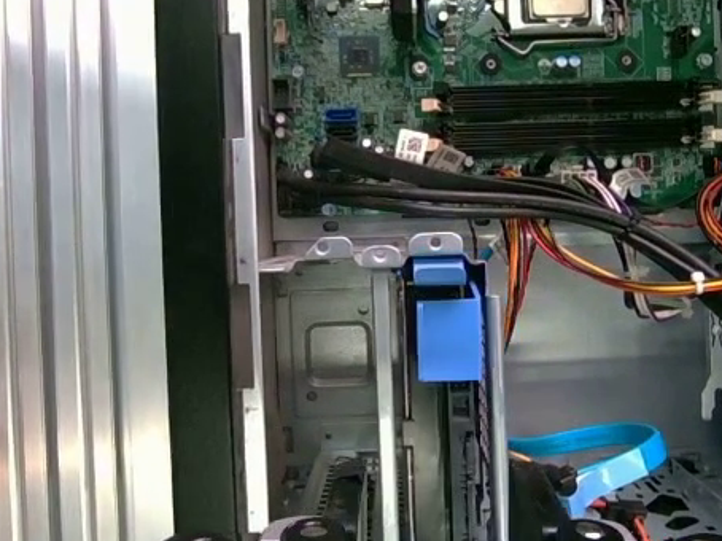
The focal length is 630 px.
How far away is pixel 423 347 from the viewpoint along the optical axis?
0.201 meters

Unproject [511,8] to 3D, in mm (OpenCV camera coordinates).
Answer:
(81, -141, 326)

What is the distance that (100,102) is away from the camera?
0.363 metres

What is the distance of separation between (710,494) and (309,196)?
25.1cm

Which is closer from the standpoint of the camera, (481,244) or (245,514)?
(245,514)

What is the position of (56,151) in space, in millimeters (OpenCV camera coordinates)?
(-173, -68, 366)

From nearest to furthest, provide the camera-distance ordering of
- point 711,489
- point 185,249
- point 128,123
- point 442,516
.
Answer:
point 185,249
point 442,516
point 711,489
point 128,123

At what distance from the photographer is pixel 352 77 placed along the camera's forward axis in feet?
1.104

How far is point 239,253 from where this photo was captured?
0.635 ft

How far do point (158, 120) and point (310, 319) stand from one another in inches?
7.49

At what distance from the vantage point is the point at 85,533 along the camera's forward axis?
380mm

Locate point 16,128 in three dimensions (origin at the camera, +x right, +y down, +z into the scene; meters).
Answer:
(-0.196, -0.082, 0.366)

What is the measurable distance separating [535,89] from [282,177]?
0.467 feet

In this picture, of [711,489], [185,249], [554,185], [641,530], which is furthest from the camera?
[711,489]

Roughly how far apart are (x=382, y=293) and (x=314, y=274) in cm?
15.6

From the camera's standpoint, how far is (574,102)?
1.070 ft

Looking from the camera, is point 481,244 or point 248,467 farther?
point 481,244

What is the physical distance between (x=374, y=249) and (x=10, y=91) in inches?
10.99

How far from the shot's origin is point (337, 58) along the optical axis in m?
0.337

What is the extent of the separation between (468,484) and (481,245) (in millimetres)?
118

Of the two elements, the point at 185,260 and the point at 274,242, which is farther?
the point at 274,242

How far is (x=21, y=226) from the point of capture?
0.369 m

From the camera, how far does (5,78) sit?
1.197 feet
